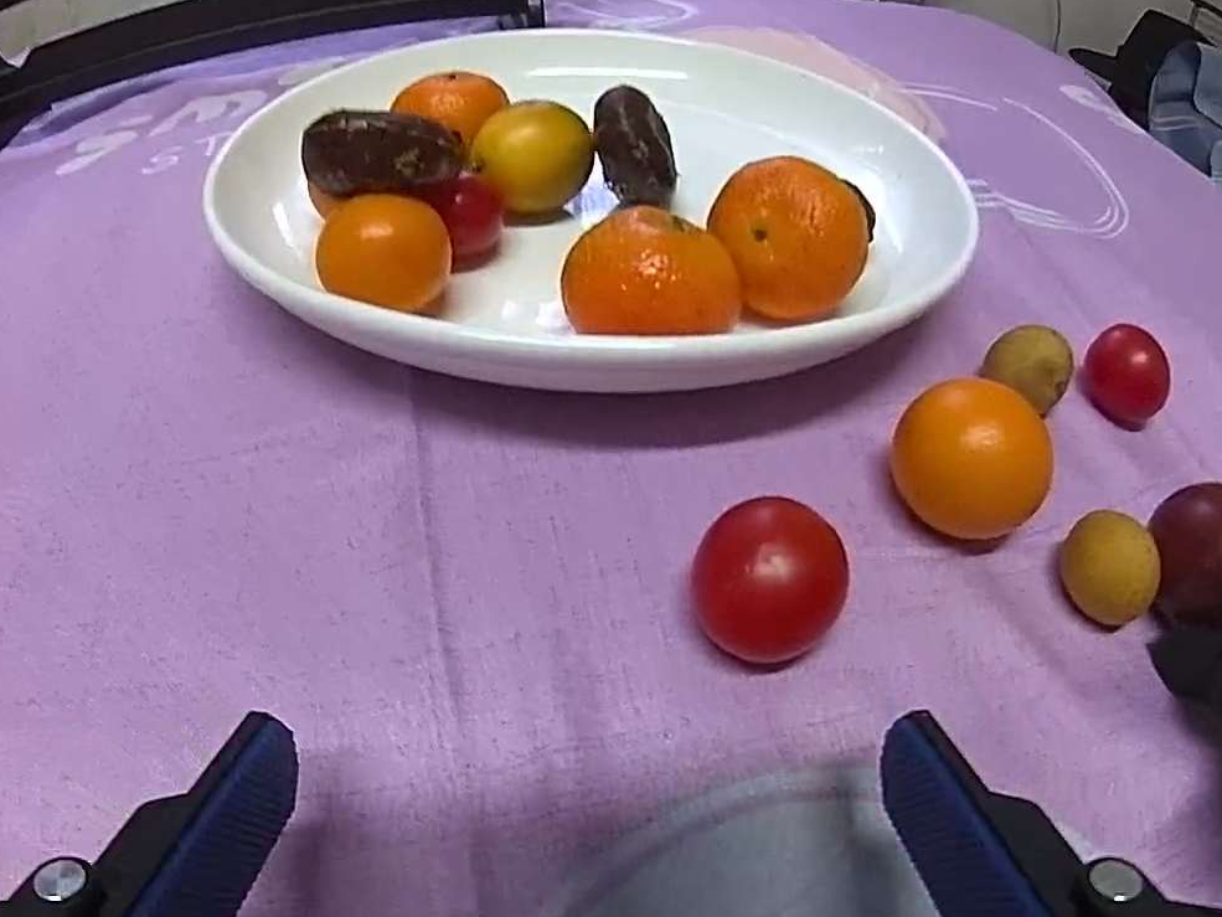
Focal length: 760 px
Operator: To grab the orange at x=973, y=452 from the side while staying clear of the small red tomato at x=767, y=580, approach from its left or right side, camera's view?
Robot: right
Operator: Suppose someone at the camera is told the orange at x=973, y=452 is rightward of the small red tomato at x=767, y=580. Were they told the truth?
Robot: yes
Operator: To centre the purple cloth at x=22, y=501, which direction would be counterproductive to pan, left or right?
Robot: right
